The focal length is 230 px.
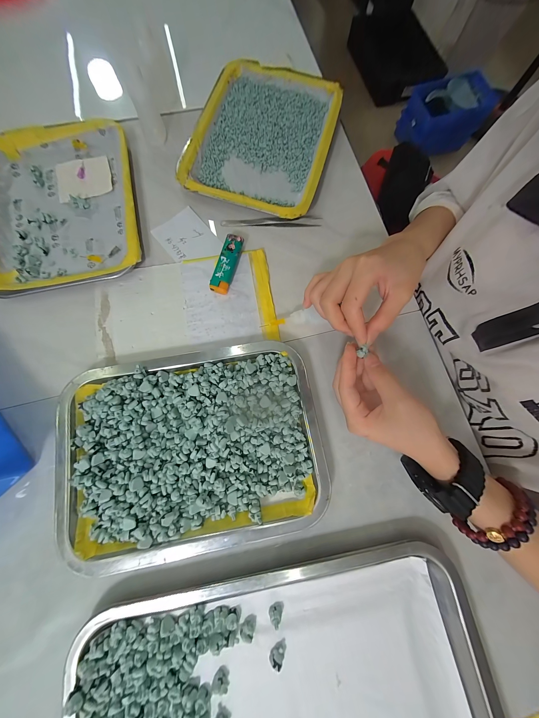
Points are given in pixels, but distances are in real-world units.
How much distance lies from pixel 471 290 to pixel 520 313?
48mm

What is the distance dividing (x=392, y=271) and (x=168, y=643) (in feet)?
1.25

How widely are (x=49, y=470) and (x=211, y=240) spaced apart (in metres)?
0.33

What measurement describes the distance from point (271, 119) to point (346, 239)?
0.23 metres

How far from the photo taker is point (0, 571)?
8.94 inches

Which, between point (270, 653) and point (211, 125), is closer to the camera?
point (270, 653)

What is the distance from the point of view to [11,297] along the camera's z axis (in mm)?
279

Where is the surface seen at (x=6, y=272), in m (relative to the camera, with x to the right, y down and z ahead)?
(-0.328, -0.107, 0.290)

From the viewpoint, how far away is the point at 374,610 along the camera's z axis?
21.9 cm

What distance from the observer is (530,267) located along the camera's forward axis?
192 millimetres

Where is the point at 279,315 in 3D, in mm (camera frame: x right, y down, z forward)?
(12, -55, 294)

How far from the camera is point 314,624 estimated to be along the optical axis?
215 mm

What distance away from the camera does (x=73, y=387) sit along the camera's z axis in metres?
0.25

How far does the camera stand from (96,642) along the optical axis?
7.97 inches

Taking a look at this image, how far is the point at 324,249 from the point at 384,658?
434mm

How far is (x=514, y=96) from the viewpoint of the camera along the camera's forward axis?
1532mm

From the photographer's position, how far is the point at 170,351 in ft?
0.91

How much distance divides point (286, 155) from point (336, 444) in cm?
41.2

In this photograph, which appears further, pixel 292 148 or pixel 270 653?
pixel 292 148

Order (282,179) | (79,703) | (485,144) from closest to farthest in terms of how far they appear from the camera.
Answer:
(79,703)
(485,144)
(282,179)

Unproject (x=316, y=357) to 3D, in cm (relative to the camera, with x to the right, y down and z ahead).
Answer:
(5.7, -0.2, 28.5)

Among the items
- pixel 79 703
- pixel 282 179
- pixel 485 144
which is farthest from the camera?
pixel 282 179
